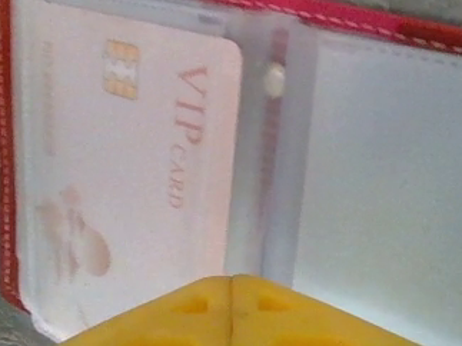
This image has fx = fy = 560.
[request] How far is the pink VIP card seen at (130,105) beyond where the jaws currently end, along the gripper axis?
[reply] 42 millimetres.
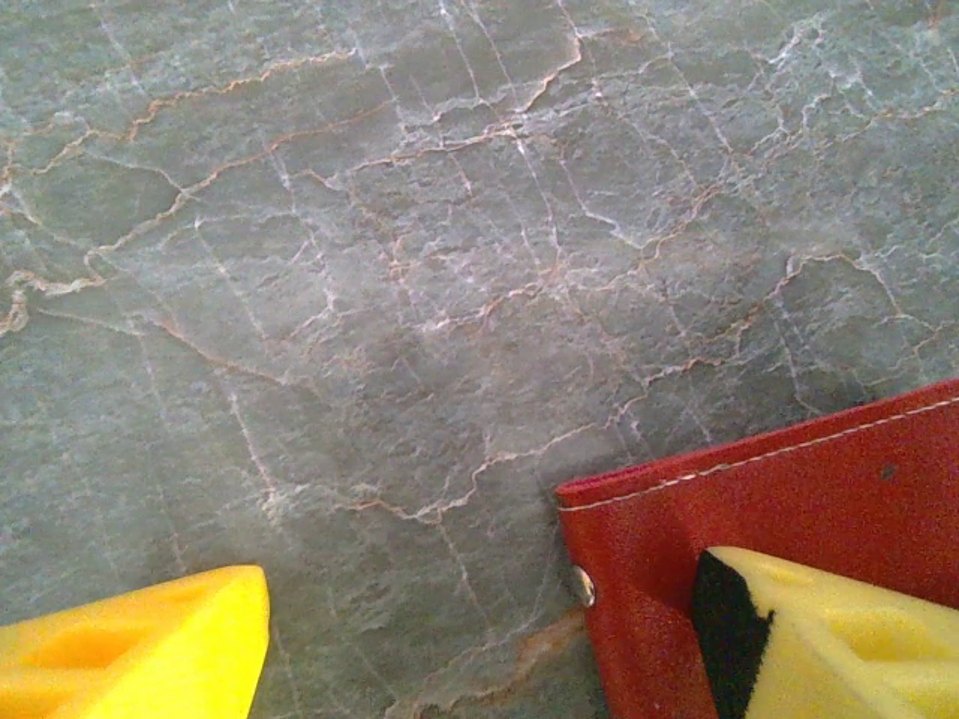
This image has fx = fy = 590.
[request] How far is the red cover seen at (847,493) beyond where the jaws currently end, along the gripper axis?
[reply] 12 millimetres.
